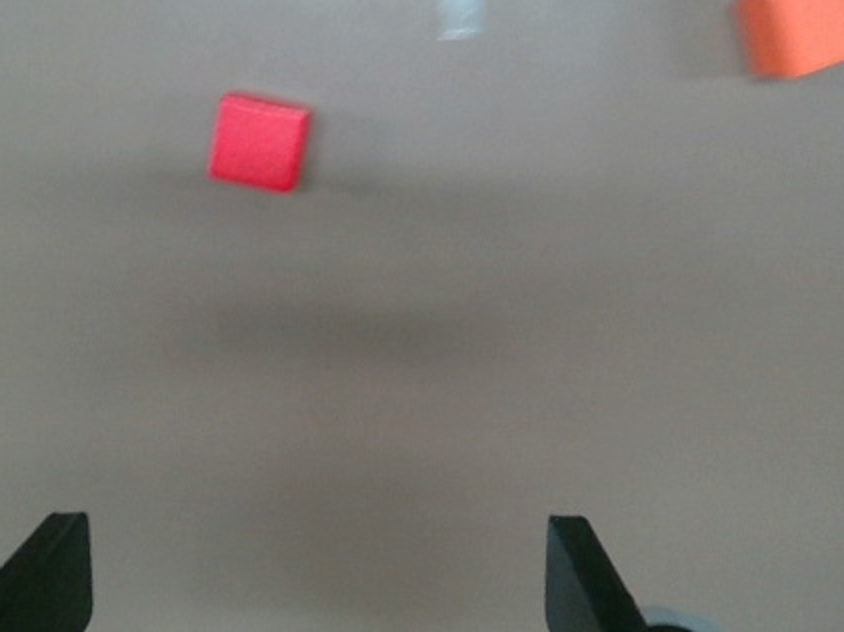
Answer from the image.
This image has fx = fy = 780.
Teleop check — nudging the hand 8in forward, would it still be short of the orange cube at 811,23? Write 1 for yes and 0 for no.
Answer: 1
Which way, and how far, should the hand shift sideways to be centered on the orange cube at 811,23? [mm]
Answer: 254mm right
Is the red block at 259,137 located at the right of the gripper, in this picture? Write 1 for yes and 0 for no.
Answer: 0
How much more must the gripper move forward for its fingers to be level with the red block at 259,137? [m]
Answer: 0.291m
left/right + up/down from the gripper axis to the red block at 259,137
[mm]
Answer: 54mm left, 97mm up
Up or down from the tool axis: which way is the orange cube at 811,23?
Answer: up
